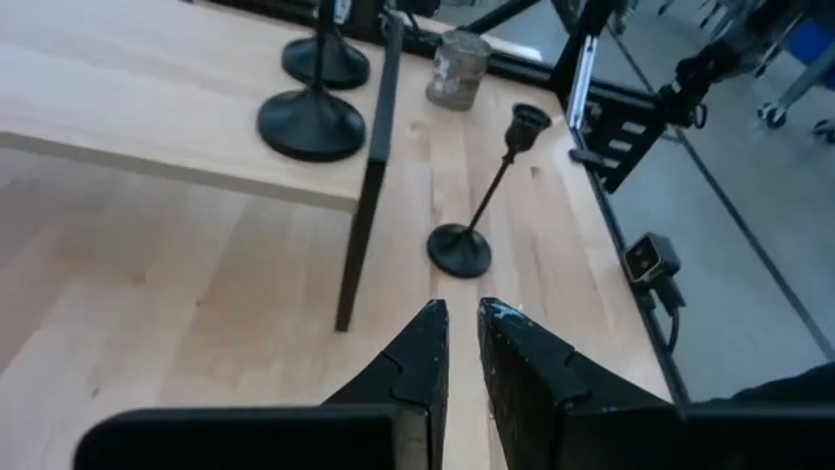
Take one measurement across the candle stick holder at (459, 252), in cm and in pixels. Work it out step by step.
Real span: about 17.1 cm
Edge pixels: (448, 273), (532, 106)
Span in the image = sqrt((532 - 448)^2 + (273 - 106)^2) = 187 px
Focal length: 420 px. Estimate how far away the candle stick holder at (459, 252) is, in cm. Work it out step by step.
Depth = focal length * real span / span in the image = 420 * 17.1 / 187 = 38.4 cm
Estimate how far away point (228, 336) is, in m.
0.318
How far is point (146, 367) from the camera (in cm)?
28.8
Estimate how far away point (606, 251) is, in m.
0.502
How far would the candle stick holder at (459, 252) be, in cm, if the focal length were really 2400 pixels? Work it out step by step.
Depth = focal length * real span / span in the image = 2400 * 17.1 / 187 = 219.5 cm
